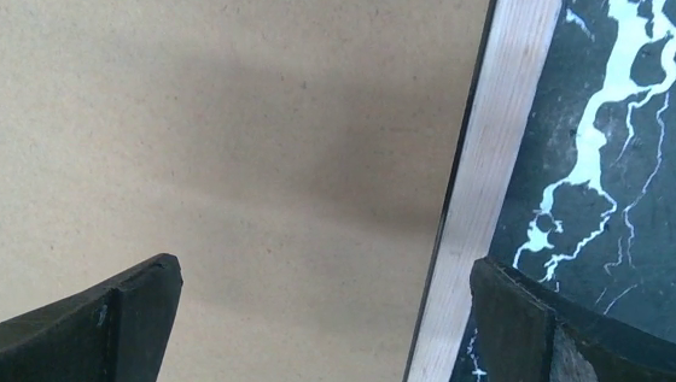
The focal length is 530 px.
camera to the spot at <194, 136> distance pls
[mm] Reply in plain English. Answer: I'd estimate 184 mm.
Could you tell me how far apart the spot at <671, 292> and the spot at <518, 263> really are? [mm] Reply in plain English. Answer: Just about 53 mm.
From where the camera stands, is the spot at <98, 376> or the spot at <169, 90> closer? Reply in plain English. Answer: Pretty sure it's the spot at <98, 376>.
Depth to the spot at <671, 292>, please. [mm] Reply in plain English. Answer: It's roughly 178 mm from the lens.
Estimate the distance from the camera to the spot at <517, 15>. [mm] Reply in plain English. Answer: Looks like 143 mm.
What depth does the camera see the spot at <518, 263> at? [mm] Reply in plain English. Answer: It's 186 mm away.
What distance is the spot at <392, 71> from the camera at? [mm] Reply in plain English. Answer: It's about 158 mm away.
